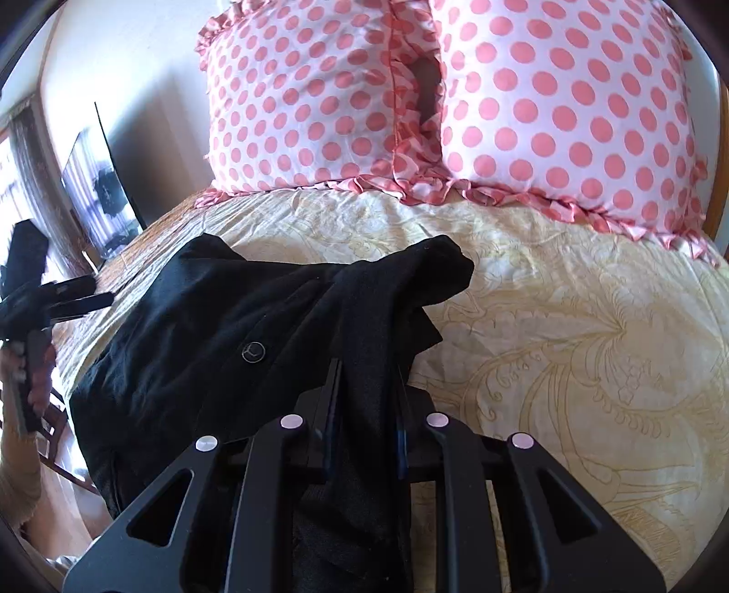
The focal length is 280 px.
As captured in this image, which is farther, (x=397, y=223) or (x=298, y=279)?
(x=397, y=223)

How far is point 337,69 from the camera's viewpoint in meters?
0.296

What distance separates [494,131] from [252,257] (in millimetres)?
309

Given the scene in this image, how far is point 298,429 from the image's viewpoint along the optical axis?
0.073 m

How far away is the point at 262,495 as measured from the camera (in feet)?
0.159

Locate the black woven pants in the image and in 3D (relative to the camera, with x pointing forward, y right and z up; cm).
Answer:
(237, 328), at (16.3, -7.9, -2.0)

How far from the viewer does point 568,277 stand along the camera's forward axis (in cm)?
18.9

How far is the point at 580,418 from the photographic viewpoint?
0.112m

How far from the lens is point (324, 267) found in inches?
7.75

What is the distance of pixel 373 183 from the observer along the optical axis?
33.5cm

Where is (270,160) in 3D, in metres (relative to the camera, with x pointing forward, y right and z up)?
(0.405, -0.153, 0.222)

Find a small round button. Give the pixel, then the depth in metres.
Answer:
[253,351], 0.144 metres

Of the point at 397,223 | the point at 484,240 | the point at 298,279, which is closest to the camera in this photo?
the point at 298,279

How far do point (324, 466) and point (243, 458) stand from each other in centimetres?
2.4

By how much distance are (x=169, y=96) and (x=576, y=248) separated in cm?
99.3

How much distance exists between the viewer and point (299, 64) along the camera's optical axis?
0.308m

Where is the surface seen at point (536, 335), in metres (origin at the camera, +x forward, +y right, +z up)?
(0.160, 0.113, -0.026)

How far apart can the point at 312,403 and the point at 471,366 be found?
0.105 meters

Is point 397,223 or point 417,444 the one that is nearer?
point 417,444
